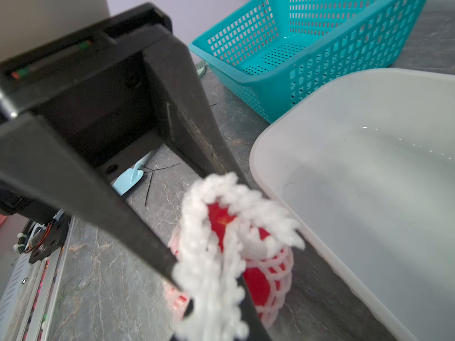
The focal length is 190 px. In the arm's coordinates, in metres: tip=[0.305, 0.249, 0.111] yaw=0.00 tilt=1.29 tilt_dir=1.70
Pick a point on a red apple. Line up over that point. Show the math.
Red apple: pixel (257, 284)
Spot straight below the gripper: (219, 274)
Error right in the picture ≈ 0.021 m
Error up in the picture ≈ -0.007 m
Picture right, in the arm's axes = (cos(yaw), sin(yaw)) = (cos(0.00), sin(0.00)) = (1.000, 0.000)
Picture up, in the arm's axes = (-sin(yaw), cos(yaw)) = (0.000, 1.000)
Move = error right × picture right + error up × picture up = 0.021 × (1.000, 0.000) + (-0.007) × (0.000, 1.000) = (0.021, -0.007) m
Target = tip + move = (0.305, 0.249) + (0.021, -0.007) = (0.326, 0.242) m
Length of the move = √(0.021² + (-0.007)²) = 0.022 m
Lined up before moving (within 0.02 m)? 0.022 ≥ 0.02, so no
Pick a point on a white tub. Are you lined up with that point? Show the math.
White tub: pixel (387, 177)
Spot straight below the gripper: (219, 274)
Error right in the picture ≈ 0.130 m
Error up in the picture ≈ 0.089 m
Picture right, in the arm's axes = (cos(yaw), sin(yaw)) = (cos(0.00), sin(0.00)) = (1.000, 0.000)
Picture up, in the arm's axes = (-sin(yaw), cos(yaw)) = (0.000, 1.000)
Move = error right × picture right + error up × picture up = 0.130 × (1.000, 0.000) + 0.089 × (0.000, 1.000) = (0.130, 0.089) m
Target = tip + move = (0.305, 0.249) + (0.130, 0.089) = (0.435, 0.338) m
Length of the move = √(0.130² + 0.089²) = 0.158 m
Lined up (within 0.02 m)? 0.158 ≥ 0.02, so no
